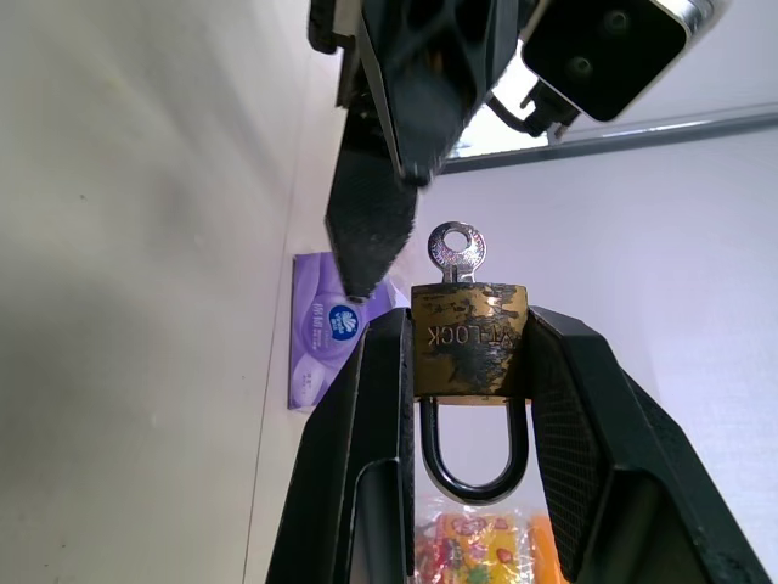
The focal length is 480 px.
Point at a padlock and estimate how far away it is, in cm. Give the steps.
Position in the image: (468, 323)
Edge pixels: (469, 225), (471, 502)
Size in the image = √((471 − 469)² + (502 − 225)²) = 277 px
True size ≈ 5.7 cm
Distance = focal length × true size / size in the image = 480 × 5.7 / 277 = 9.9 cm
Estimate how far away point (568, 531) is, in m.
0.069
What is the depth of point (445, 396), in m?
0.093
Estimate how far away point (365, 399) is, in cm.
7.1
